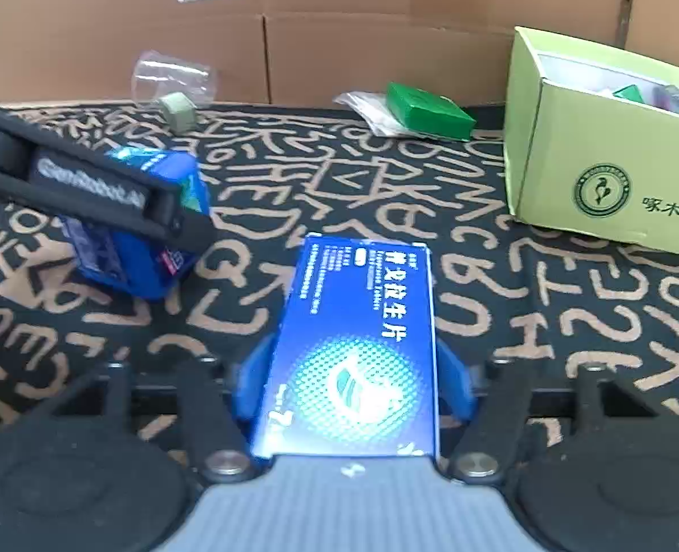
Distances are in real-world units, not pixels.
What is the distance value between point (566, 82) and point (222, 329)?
0.325 metres

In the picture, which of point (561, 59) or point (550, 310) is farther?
point (561, 59)

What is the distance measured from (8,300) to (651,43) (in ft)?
1.702

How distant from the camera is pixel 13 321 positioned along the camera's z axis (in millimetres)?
172

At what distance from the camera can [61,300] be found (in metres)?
0.187

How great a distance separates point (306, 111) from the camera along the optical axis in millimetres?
385

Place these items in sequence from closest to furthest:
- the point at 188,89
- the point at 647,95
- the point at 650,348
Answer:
1. the point at 650,348
2. the point at 647,95
3. the point at 188,89

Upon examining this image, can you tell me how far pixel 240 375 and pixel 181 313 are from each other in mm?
105

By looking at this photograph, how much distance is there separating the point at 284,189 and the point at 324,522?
240 millimetres

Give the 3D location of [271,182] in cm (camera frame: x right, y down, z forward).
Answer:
(-4.5, -6.2, 27.6)

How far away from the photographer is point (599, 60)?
0.271 meters

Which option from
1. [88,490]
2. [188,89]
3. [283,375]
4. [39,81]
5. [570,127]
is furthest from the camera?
[39,81]

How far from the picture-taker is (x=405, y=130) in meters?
0.321

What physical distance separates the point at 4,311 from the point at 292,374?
186 millimetres

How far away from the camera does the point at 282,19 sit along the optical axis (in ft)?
1.148

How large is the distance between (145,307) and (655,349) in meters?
0.243

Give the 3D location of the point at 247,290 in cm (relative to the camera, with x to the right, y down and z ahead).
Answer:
(-4.3, 0.7, 19.8)

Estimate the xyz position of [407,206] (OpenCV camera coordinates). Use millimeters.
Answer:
(41, -42, 253)

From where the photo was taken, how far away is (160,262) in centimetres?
17.1

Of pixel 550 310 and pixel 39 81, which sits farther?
pixel 39 81

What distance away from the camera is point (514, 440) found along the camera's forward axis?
63 mm

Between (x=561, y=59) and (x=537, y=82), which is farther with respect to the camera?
(x=561, y=59)

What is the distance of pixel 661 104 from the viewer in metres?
0.260
